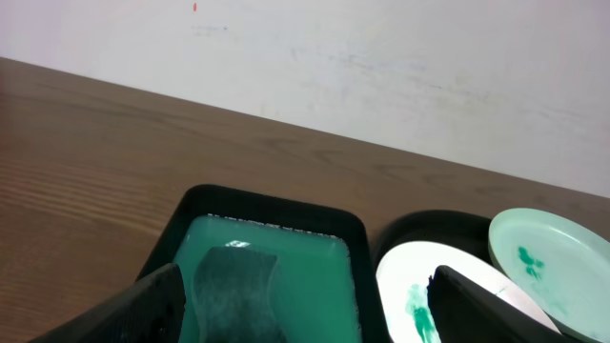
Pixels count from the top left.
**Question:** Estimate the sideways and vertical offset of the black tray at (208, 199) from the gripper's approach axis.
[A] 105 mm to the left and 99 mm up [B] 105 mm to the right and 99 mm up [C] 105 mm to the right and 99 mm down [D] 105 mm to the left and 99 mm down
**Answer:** [D]

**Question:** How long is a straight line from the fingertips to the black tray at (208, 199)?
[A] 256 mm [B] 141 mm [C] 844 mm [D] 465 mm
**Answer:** [A]

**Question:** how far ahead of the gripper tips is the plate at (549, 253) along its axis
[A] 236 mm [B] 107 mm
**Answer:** [A]

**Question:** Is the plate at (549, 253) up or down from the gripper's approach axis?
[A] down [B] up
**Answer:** [A]

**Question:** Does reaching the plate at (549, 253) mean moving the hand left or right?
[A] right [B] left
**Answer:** [A]

